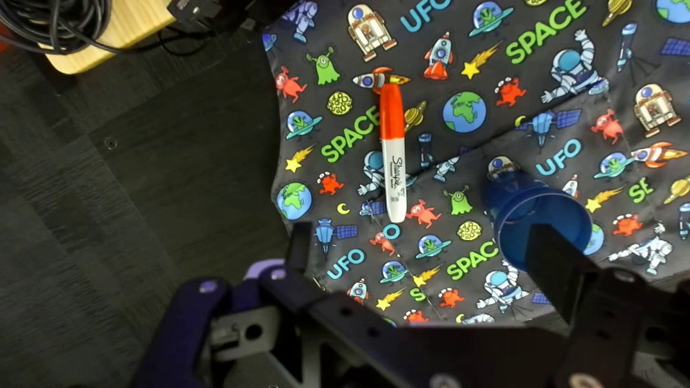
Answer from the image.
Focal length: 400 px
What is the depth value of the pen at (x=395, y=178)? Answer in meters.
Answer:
0.387 m
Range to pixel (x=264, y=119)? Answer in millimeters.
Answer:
394 mm
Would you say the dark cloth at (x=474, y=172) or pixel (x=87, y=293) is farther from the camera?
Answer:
Pixel (x=87, y=293)
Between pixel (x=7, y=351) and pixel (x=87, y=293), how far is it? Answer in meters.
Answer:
0.474 m
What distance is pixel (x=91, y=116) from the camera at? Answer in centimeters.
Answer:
121.0 cm
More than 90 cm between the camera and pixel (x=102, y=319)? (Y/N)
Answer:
Y
